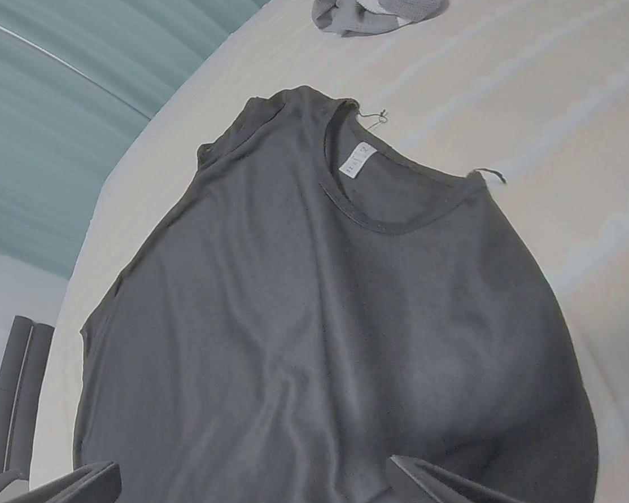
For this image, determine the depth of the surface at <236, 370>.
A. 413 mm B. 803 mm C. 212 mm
C
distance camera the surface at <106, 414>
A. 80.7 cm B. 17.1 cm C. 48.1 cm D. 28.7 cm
D
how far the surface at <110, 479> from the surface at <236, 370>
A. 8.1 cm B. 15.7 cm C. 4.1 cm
B
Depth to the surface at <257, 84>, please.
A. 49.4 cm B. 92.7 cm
A
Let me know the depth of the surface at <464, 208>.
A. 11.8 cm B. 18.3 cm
B
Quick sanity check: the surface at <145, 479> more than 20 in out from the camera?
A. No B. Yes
A
